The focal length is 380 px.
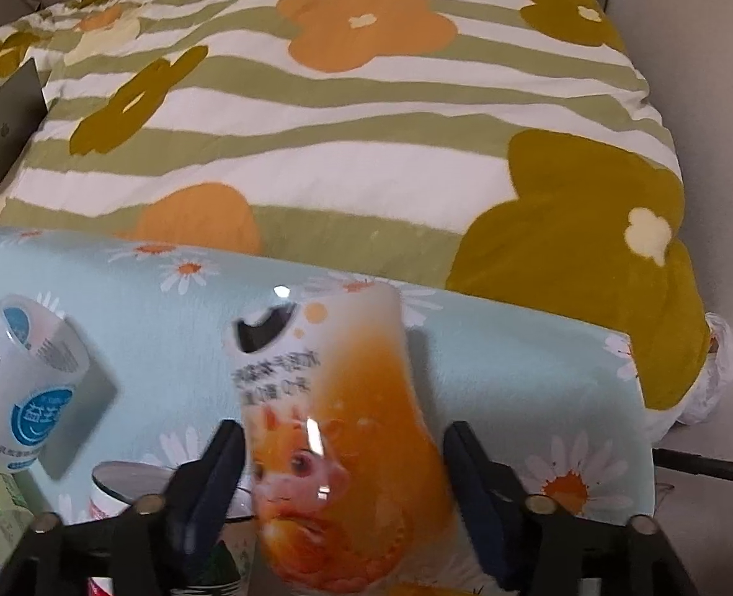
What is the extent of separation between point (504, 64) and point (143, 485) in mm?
575

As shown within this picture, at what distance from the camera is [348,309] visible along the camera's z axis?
0.097 meters

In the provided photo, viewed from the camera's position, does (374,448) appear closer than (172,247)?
Yes

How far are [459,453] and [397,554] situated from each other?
0.109 ft

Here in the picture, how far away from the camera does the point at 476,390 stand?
141 millimetres

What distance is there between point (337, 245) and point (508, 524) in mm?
243

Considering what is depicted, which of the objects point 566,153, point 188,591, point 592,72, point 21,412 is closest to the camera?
point 188,591

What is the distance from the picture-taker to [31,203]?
46.2 cm

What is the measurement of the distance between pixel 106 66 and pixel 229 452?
92.0cm

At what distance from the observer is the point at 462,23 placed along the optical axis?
0.475 meters

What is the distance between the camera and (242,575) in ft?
0.304

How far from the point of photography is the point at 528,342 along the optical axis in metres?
0.153

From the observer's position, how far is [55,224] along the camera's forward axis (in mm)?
429

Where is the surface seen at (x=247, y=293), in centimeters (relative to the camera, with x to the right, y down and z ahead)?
(-5.3, -0.3, 16.5)

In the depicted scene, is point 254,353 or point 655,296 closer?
point 254,353

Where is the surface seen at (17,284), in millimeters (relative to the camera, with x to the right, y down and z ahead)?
(-243, -17, 183)

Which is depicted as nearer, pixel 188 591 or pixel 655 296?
pixel 188 591

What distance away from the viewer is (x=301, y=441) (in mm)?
86

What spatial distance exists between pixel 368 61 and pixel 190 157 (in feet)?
0.913

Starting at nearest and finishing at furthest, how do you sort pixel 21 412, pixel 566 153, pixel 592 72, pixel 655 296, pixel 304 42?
pixel 21 412
pixel 655 296
pixel 566 153
pixel 592 72
pixel 304 42

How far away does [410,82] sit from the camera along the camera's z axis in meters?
0.438

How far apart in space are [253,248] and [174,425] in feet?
0.608

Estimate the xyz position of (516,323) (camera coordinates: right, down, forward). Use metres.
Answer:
(0.068, 0.010, 0.164)
